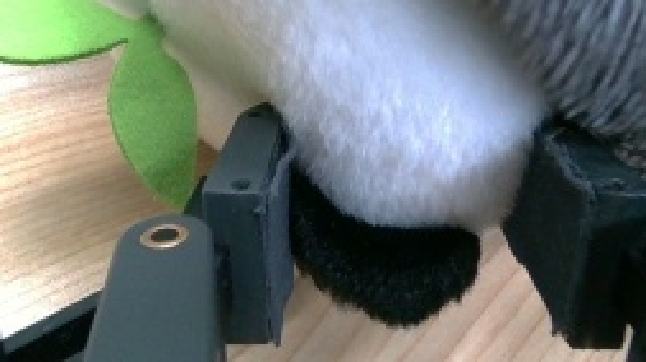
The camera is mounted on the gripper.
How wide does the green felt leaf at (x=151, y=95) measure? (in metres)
0.015 m

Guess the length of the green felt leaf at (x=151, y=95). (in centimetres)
2.9 cm

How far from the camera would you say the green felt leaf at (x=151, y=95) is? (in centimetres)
10.5 cm

